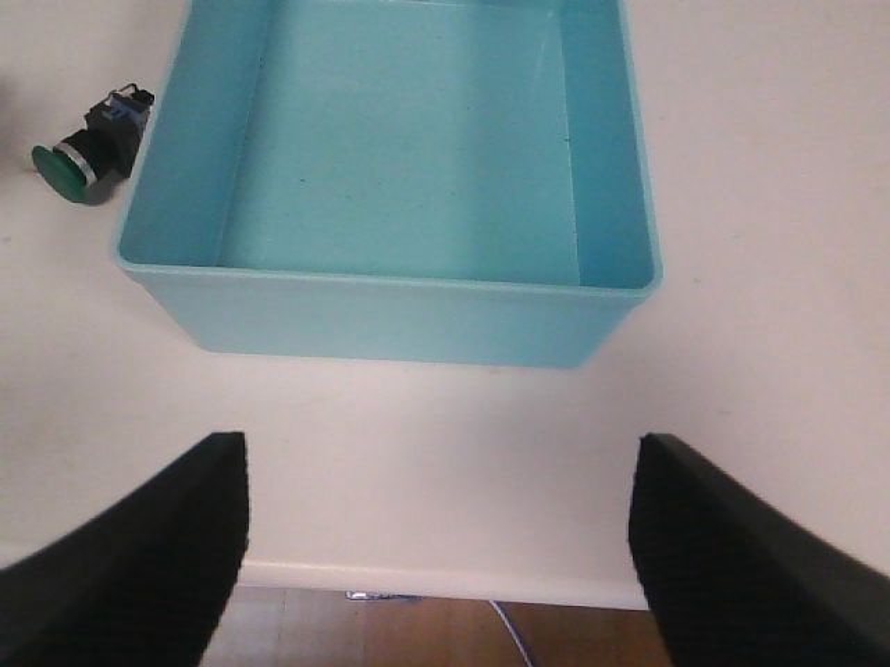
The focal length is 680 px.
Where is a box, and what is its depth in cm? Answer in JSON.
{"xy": [376, 179], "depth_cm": 43.9}
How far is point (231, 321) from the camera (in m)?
0.339
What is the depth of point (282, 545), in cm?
33.9
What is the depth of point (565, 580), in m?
0.340
